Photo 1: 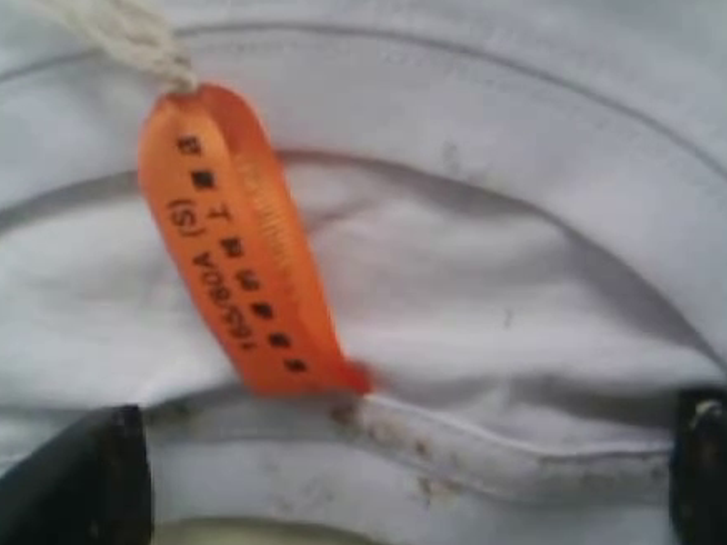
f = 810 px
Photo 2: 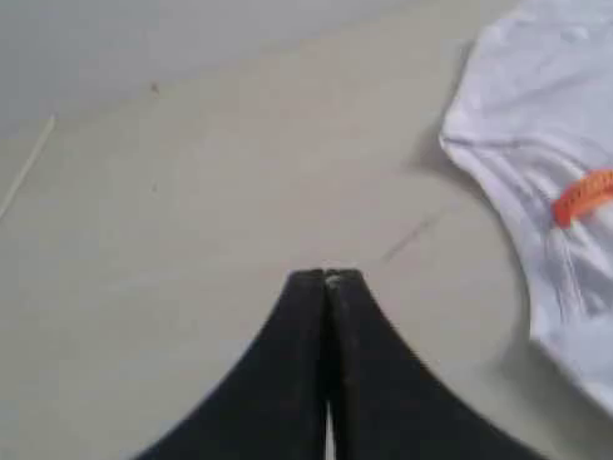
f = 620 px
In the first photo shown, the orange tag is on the left.
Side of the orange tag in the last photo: right.
